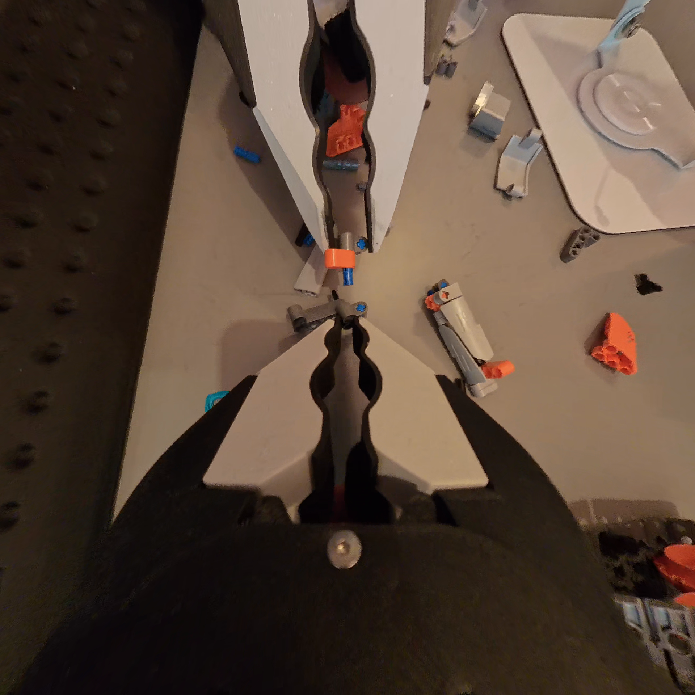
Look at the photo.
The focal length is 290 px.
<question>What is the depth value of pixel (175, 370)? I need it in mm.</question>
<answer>154 millimetres from the camera.</answer>
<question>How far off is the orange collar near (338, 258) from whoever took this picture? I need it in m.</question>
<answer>Looks like 0.134 metres.</answer>
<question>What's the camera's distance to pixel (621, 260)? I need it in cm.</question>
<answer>21.6 centimetres, roughly.</answer>
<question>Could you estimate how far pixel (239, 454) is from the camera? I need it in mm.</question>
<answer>Close to 69 millimetres.</answer>
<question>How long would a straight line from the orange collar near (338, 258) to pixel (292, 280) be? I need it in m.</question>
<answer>Somewhere around 0.051 metres.</answer>
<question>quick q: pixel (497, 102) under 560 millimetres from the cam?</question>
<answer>yes</answer>
